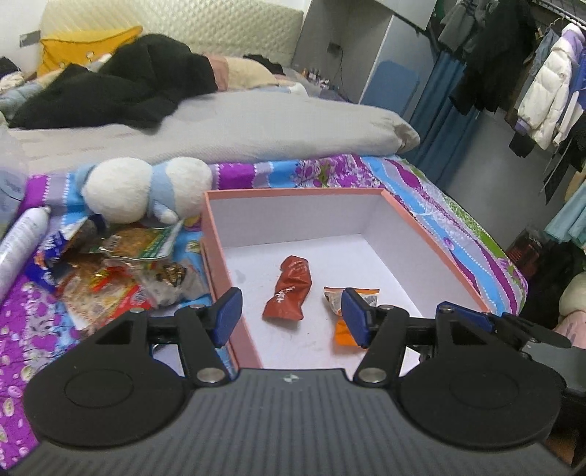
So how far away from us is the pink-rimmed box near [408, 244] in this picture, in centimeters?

46.1cm

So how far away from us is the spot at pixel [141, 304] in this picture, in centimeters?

30.4cm

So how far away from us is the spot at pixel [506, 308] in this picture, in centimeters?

51.1cm

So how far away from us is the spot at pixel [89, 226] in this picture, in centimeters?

31.7cm

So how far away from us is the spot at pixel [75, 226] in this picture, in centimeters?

29.4cm

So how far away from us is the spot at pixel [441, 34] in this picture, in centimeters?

106.9cm

